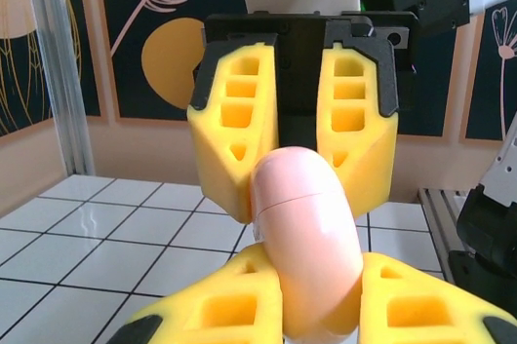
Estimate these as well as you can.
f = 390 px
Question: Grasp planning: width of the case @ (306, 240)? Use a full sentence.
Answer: The case @ (306, 240) has a width of 1.9 cm.

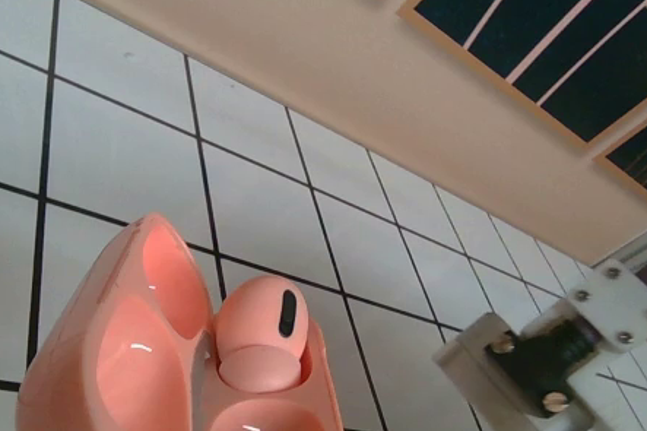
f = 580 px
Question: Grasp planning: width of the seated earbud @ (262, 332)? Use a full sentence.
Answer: The seated earbud @ (262, 332) has a width of 1.4 cm.

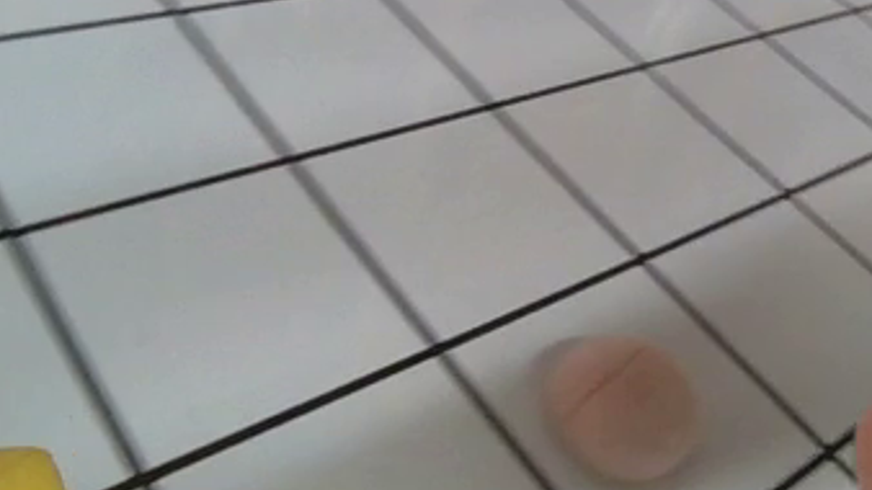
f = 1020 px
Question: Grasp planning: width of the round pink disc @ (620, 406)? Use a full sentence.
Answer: The round pink disc @ (620, 406) has a width of 5.0 cm.

